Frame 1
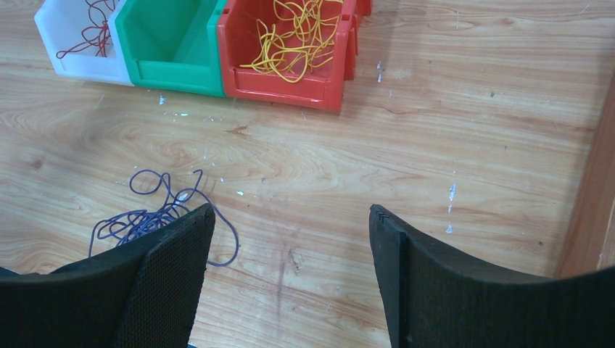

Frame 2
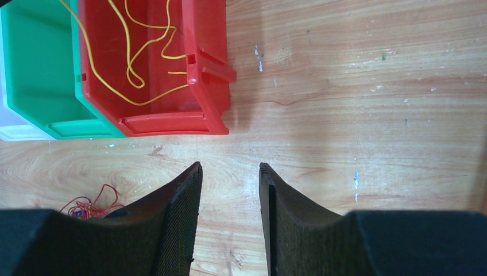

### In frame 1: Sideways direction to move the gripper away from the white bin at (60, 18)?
right

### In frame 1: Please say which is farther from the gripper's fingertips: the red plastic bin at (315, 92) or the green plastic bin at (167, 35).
the green plastic bin

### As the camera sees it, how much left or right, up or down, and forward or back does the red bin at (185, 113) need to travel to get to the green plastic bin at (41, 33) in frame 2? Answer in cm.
18.6cm left, then 10.2cm up, then 6.7cm forward

